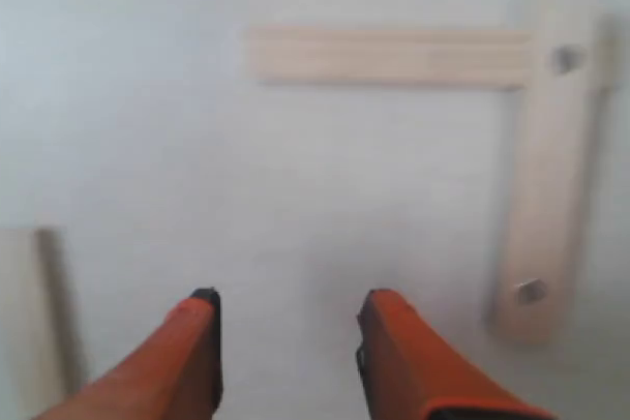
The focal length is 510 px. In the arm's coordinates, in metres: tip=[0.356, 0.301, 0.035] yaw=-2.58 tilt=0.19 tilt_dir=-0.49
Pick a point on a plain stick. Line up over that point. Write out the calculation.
Plain stick: pixel (386, 54)
Where the gripper would land: (307, 259)
Offset right in the image ≈ 0.021 m
Offset up in the image ≈ 0.066 m
Image right, in the arm's axes = (cos(yaw), sin(yaw)) = (cos(-2.58), sin(-2.58)) = (-0.846, -0.533)
Image up, in the arm's axes = (-sin(yaw), cos(yaw)) = (0.533, -0.846)
Move = offset right * image right + offset up * image up = 0.021 * (-0.846, -0.533) + 0.066 * (0.533, -0.846) = (0.017, -0.067) m
Target = tip + move = (0.356, 0.301) + (0.017, -0.067) = (0.373, 0.234) m
Distance to move = sqrt(0.017^2 + (-0.067)^2) = 0.069 m
Already lined up (within 0.02 m)? 0.069 >= 0.02, so no
